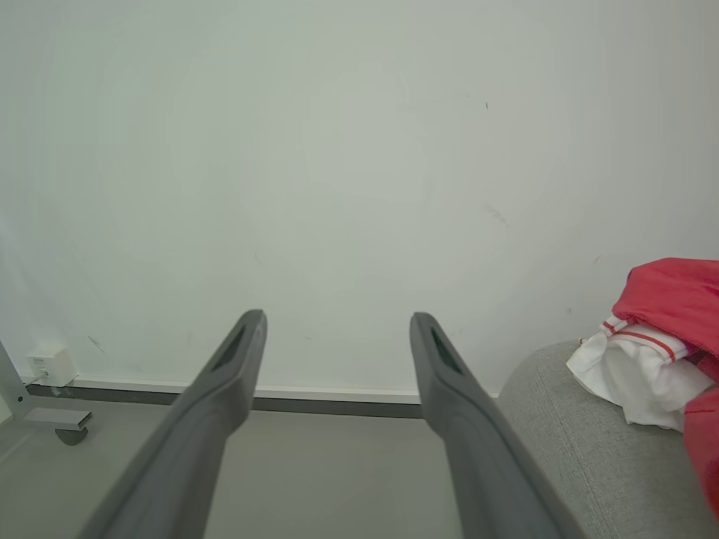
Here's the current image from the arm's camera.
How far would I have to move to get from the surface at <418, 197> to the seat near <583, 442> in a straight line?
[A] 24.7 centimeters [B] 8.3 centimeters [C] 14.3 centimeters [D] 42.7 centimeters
D
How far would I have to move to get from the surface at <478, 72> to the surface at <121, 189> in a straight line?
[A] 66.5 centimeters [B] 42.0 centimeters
A
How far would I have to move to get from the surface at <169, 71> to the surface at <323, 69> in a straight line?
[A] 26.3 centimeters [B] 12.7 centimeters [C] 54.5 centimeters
A
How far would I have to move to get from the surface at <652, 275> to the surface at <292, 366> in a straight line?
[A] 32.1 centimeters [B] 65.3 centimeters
B
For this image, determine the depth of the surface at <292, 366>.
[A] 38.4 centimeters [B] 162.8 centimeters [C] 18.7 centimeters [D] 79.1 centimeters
D
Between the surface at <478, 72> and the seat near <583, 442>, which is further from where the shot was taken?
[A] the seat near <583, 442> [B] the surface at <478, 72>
B
